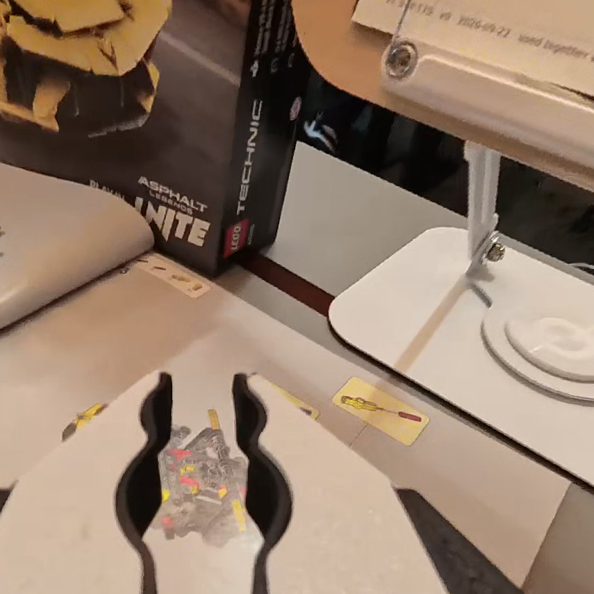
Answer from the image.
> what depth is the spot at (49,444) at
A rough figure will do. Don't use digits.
Two hundred twenty millimetres.
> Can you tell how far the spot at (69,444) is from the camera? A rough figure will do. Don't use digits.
Ninety-eight millimetres.
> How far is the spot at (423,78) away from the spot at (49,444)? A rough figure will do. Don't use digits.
One hundred ninety-eight millimetres.
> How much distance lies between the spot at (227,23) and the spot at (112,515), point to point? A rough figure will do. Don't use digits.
Two hundred fifty millimetres.
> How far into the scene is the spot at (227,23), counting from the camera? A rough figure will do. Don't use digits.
Two hundred eighty-one millimetres.
